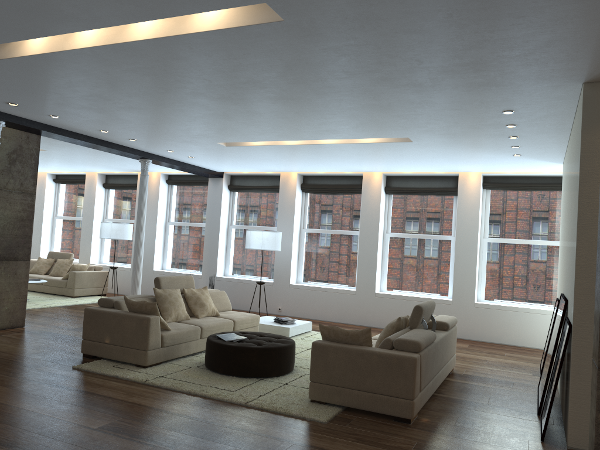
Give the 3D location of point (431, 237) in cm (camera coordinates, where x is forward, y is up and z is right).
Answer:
(1001, -23, 253)

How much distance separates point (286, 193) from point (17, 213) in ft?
16.9

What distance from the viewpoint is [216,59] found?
14.2 ft

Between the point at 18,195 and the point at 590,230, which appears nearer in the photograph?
the point at 590,230

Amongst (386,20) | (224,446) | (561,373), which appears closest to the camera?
(386,20)

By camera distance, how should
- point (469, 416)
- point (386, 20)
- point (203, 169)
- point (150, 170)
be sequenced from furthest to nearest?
point (150, 170) → point (203, 169) → point (469, 416) → point (386, 20)

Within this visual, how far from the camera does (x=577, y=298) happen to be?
4.24 m

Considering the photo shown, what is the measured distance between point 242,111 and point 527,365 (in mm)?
5322

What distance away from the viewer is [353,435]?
13.7 ft

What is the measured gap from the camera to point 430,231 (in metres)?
10.1

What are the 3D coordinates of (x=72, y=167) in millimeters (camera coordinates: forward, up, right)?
(12510, 1375, -5481)

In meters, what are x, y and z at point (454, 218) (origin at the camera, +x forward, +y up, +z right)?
(9.89, 0.13, 2.95)

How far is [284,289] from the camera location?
35.7 ft

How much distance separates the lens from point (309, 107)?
5653 millimetres

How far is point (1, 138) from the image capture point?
24.1 ft

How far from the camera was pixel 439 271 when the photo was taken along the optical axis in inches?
390

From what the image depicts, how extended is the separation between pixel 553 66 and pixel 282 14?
2156mm

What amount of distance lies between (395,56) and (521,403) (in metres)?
3.81

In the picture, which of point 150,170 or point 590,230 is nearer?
point 590,230

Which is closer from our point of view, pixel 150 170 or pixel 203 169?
pixel 203 169

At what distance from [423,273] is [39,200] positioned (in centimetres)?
1045

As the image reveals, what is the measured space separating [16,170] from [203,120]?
3105mm

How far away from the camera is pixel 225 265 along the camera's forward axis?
39.1ft
